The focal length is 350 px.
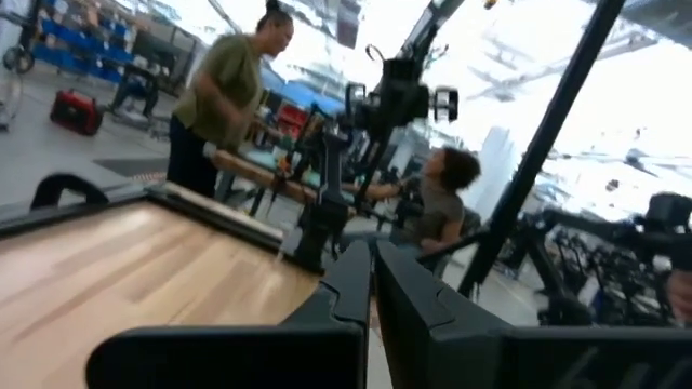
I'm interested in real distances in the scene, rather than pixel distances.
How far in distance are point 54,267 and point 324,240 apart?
0.458 meters

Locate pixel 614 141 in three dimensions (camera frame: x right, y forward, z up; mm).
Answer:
(3131, 4071, 659)

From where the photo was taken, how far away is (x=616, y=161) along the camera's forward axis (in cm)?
408.2

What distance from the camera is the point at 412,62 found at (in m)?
0.539

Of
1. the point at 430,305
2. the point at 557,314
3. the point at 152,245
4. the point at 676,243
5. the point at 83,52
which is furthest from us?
the point at 83,52

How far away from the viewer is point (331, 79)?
5.164 metres

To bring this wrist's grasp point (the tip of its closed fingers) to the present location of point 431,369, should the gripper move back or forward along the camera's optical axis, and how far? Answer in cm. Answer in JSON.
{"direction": "back", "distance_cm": 5.3}

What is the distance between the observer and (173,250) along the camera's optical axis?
593mm

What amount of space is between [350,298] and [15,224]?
57.3 centimetres

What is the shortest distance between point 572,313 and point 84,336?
88.8cm

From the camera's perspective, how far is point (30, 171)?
263.0 cm

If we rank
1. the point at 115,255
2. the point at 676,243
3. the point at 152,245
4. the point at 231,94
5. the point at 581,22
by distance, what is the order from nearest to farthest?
the point at 115,255 < the point at 152,245 < the point at 676,243 < the point at 231,94 < the point at 581,22

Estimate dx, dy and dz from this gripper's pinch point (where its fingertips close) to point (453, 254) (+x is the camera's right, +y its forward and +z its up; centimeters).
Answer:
(21.8, 65.0, -10.6)

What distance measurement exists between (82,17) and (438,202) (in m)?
5.685

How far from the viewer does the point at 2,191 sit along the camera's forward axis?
222.0 centimetres

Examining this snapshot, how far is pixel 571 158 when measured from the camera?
417.5 centimetres

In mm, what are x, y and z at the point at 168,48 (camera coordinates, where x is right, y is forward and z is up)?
(-2748, 5291, 2273)

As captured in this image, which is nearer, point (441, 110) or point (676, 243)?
point (441, 110)

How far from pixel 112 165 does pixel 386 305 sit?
4.177 meters

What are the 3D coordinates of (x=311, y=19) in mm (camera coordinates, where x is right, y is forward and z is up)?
(-531, 5077, 2582)

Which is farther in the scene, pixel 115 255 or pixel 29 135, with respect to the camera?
pixel 29 135

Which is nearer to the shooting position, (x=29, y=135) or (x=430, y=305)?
(x=430, y=305)

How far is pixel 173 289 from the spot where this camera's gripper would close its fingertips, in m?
0.468

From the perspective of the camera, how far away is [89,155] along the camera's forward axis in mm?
3487

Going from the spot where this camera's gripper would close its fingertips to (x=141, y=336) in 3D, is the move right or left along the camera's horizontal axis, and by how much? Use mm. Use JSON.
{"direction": "left", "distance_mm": 31}

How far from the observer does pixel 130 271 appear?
0.480 meters

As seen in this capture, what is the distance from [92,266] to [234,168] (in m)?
1.297
